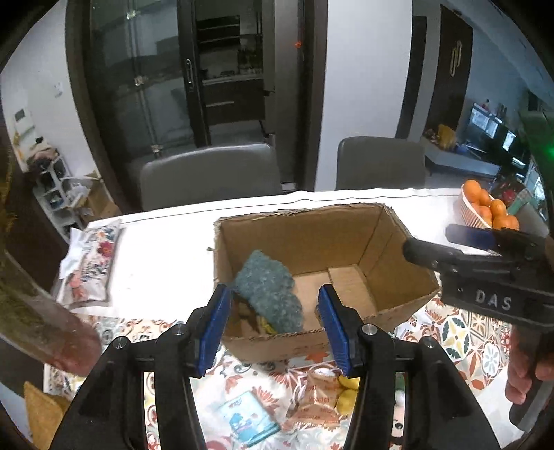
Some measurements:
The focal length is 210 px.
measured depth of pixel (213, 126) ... 111 inches.
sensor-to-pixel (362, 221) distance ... 11 inches.
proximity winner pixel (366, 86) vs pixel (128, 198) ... Pixel (366, 86).
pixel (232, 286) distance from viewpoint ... 10 inches.
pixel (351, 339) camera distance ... 3 inches.
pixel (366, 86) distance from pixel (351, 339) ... 55 inches.
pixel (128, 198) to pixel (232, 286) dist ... 67 inches.
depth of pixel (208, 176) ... 20 inches.
